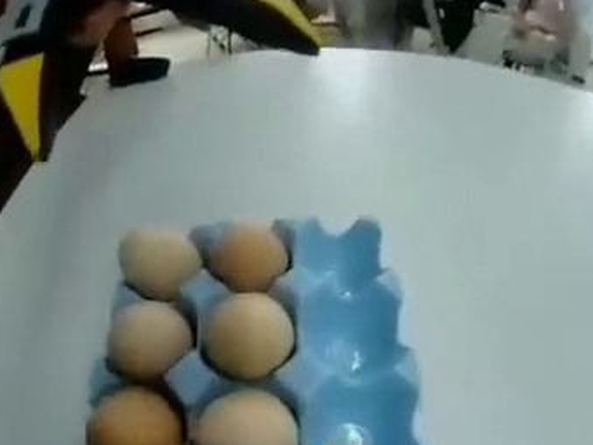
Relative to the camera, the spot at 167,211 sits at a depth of 26 centimeters.
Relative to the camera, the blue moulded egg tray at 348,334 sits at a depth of 16 centimeters.
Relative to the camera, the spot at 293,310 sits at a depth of 16 centimeters.
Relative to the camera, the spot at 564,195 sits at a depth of 28 centimeters.
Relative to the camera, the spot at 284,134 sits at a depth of 34 centimeters.
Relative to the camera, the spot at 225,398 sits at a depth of 12 centimeters.
